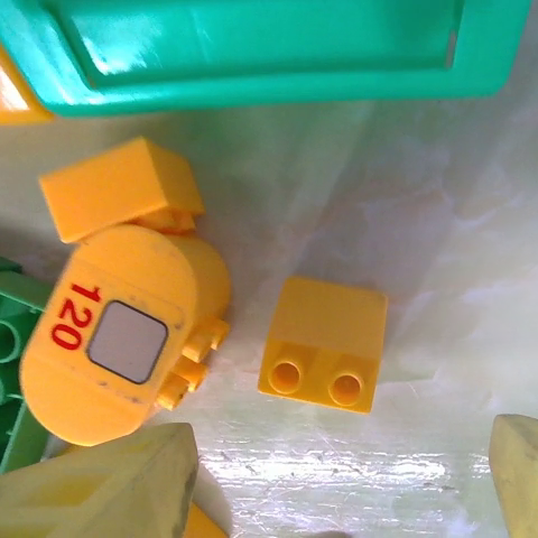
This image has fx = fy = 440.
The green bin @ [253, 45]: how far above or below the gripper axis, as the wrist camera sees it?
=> 7.7 cm up
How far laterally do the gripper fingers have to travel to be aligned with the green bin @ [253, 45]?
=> 2.1 cm left
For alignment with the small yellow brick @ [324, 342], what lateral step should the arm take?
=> 0.5 cm left
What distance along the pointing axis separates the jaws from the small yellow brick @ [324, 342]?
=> 3.6 cm
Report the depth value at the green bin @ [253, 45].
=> 10.4 cm
